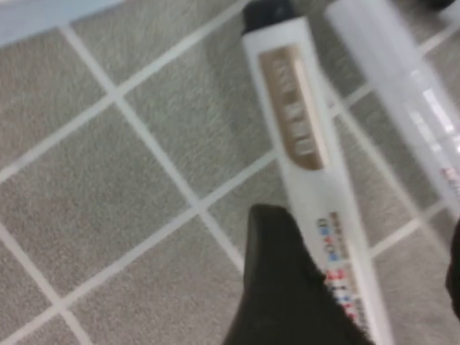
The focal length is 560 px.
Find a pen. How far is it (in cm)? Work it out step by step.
Position in the image: (312, 170)
Edge pixels: (284, 183), (345, 165)
Apparent size = √((345 − 284)² + (183 − 165)²) = 64 px
Real size ≈ 1.6 cm
Depth = focal length × real size / apparent size = 560 × 1.6 / 64 = 14.0 cm
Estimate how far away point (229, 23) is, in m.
0.150
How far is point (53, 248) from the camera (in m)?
0.154
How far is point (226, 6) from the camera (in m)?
0.150
